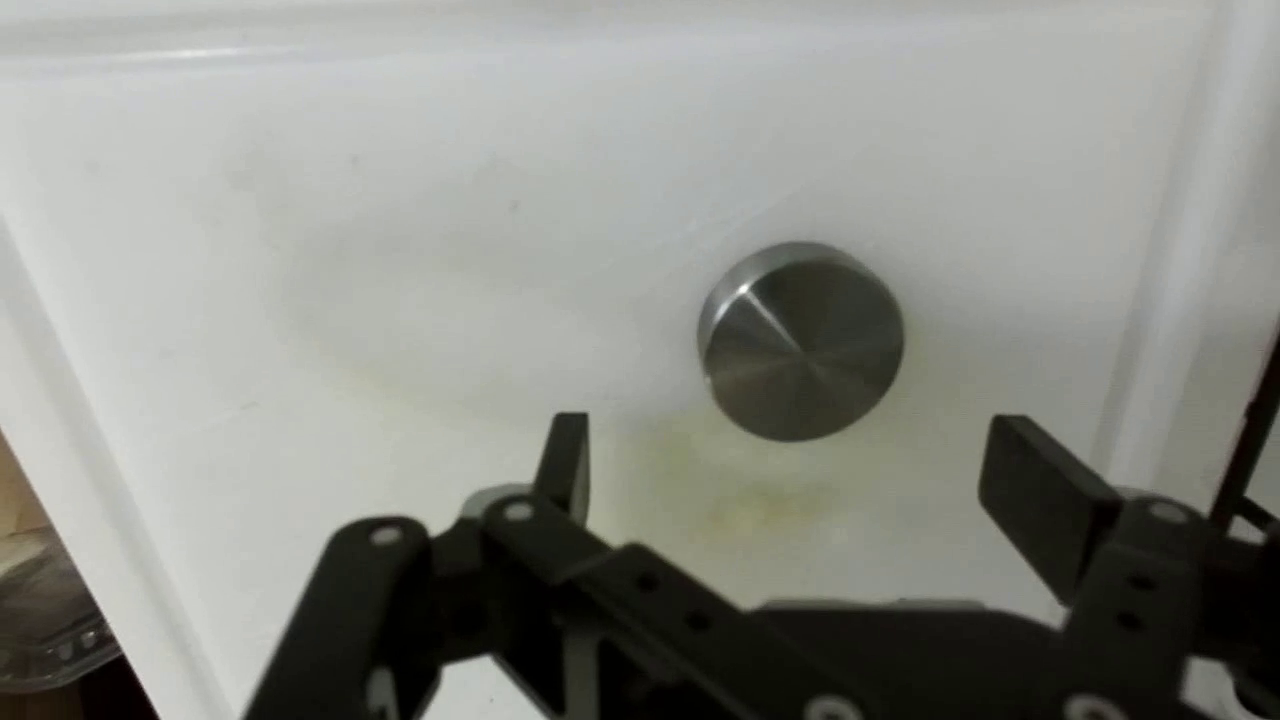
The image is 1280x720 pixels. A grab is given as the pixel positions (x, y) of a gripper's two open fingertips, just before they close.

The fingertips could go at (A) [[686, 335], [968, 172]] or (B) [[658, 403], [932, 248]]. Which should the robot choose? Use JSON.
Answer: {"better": "B", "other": "slips"}

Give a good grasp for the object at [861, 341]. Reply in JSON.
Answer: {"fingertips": [[673, 418], [936, 268]]}

